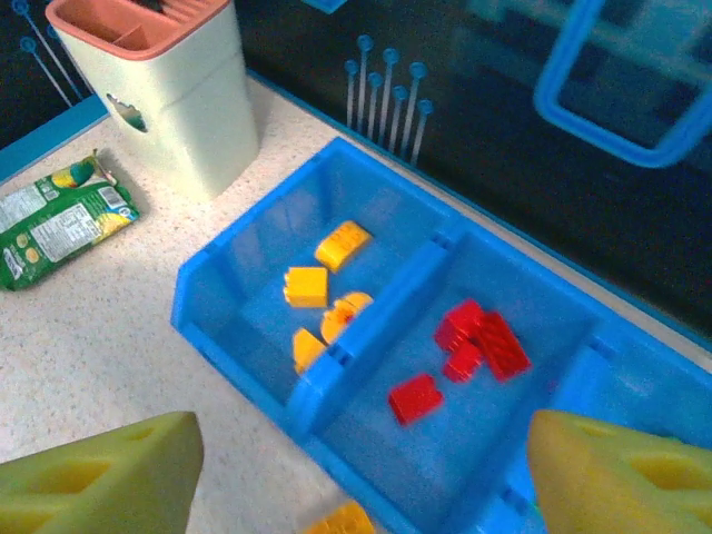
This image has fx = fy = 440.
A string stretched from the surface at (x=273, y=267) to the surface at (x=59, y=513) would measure 42.0 cm.
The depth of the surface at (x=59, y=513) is 5.6 cm.
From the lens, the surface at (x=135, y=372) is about 43.4 cm away.
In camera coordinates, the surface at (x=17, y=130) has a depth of 59.0 cm.
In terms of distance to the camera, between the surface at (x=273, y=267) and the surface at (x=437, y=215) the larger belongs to the surface at (x=273, y=267).
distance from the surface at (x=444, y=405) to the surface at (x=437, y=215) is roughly 18.2 cm
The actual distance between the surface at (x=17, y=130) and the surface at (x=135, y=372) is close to 41.2 cm.
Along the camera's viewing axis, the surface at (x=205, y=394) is 42.5 cm out.
